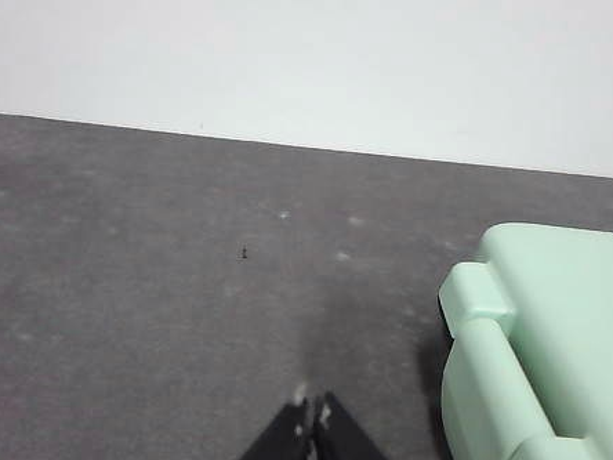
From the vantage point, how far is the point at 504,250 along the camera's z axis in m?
0.325

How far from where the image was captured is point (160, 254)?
454 mm

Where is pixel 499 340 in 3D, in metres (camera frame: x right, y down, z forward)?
(0.083, 0.048, 0.269)

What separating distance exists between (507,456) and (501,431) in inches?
0.41

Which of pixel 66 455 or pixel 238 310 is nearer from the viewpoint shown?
pixel 66 455

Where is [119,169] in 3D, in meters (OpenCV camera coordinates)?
(-0.175, -0.057, 0.594)

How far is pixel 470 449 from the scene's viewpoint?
25.9 cm

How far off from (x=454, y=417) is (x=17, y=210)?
0.371m

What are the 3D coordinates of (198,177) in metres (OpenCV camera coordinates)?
(-0.103, -0.050, 0.599)

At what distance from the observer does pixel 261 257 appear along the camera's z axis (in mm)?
469

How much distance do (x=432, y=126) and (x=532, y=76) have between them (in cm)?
11.7

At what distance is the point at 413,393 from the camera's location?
34.6cm

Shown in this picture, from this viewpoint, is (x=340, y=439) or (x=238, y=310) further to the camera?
(x=238, y=310)

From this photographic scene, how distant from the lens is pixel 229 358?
354 millimetres

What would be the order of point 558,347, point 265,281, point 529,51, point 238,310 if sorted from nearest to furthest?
point 558,347 → point 238,310 → point 265,281 → point 529,51

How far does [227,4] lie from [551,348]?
1.724 feet

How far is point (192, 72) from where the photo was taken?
688mm

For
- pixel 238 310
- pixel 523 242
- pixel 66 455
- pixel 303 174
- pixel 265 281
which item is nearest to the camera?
pixel 66 455

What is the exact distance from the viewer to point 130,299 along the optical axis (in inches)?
15.60

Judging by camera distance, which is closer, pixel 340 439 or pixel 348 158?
pixel 340 439

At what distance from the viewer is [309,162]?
675mm

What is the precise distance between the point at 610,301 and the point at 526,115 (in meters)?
0.478

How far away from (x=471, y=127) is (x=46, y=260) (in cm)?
48.8
